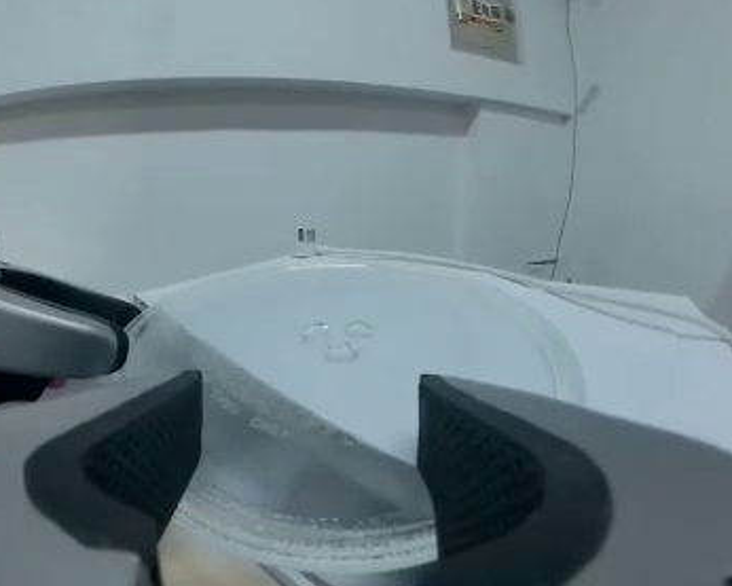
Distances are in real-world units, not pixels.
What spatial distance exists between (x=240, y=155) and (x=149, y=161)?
0.35 meters

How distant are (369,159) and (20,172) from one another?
4.696ft

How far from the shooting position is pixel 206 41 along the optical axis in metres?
0.75

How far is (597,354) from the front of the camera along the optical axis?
0.17 meters

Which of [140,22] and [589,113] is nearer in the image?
[140,22]

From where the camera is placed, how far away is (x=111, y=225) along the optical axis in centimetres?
94.3

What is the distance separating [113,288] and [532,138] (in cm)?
198.5

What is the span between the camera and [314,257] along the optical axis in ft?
1.24

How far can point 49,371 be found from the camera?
9.3cm

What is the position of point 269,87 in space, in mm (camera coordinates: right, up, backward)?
(-338, 741, -964)

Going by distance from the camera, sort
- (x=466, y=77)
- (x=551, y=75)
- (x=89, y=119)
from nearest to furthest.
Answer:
(x=89, y=119) → (x=466, y=77) → (x=551, y=75)

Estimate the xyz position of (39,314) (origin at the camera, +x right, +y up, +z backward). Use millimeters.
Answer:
(-122, -15, -86)

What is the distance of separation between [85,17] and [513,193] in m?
1.91

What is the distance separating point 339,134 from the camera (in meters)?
1.16

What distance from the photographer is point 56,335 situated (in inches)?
3.64

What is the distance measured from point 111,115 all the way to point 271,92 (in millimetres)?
626

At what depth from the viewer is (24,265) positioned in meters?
0.84

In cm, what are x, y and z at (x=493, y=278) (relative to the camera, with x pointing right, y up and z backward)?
(12.1, 1.1, -30.1)

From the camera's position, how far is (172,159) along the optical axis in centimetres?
95.4

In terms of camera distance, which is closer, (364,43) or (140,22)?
(140,22)

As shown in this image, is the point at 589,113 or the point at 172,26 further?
the point at 589,113

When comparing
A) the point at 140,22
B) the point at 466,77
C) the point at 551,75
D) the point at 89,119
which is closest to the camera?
the point at 140,22

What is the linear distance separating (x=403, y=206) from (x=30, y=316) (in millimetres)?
1366
